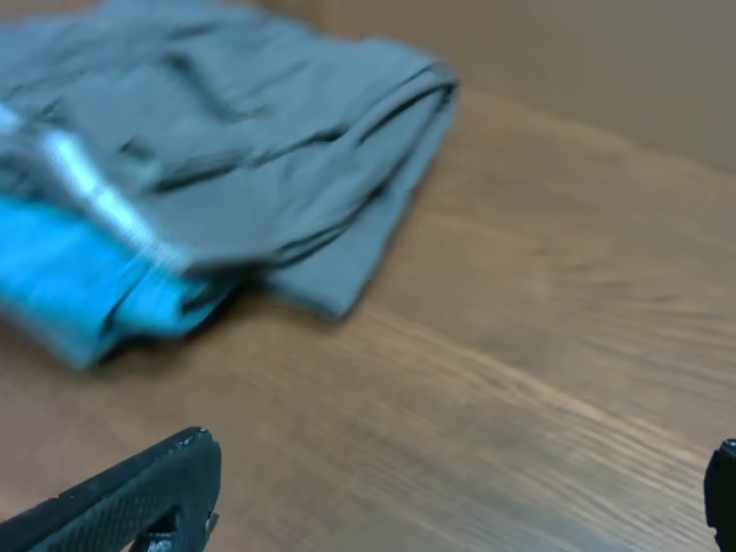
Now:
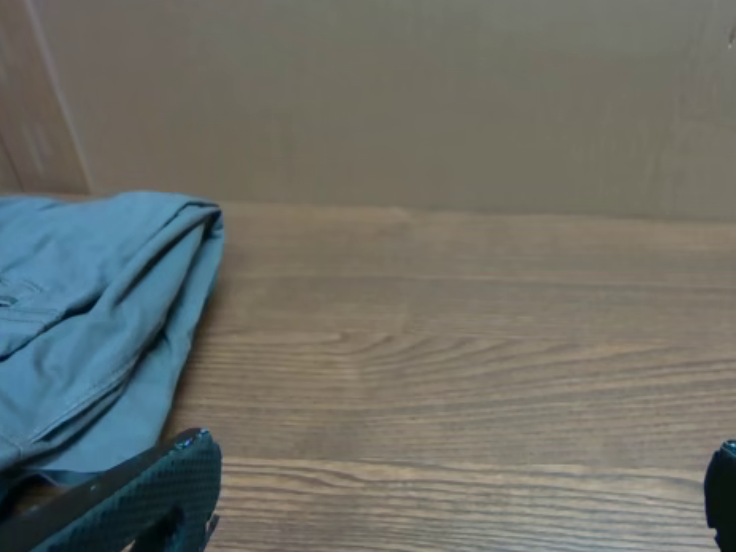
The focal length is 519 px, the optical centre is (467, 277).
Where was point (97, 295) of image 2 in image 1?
[343, 129]
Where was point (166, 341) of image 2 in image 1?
[388, 194]
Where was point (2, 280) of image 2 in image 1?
[263, 92]
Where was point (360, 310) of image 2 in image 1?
[560, 228]
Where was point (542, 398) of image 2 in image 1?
out of view
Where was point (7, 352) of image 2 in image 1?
[264, 157]
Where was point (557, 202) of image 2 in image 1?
out of view
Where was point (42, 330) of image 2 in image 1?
[292, 147]
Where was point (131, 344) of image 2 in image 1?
[362, 186]
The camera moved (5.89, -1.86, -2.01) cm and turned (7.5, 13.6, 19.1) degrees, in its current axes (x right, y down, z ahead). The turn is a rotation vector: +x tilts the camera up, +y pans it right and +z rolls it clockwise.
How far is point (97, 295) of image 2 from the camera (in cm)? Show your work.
Match in image 1: (343, 129)
Lens distortion: small
Corrected for the turn = (343, 129) rotated by (-7.5, -13.6, -19.1) degrees = (174, 262)
Parallax in x = 174 − 97 = 77 px
Pixels from centre = 174 − 467 = -293 px
Depth = (focal length × move right − pixels from centre × move ahead) ÷ parallax = (519 × 5.89 − (-293) × (-2.01)) ÷ 77 = (3056.91 − 588.93) ÷ 77 = 2467.98 ÷ 77 = 32.1 cm
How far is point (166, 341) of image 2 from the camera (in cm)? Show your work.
Match in image 1: (388, 194)
Lens distortion: small
Corrected for the turn = (388, 194) rotated by (-7.5, -13.6, -19.1) degrees = (245, 312)
Parallax in x = 245 − 166 = 79 px
Pixels from centre = 245 − 467 = -222 px
Depth = (focal length × move right − pixels from centre × move ahead) ÷ parallax = (519 × 5.89 − (-222) × (-2.01)) ÷ 79 = (3056.91 − 446.22) ÷ 79 = 2610.69 ÷ 79 = 33.0 cm
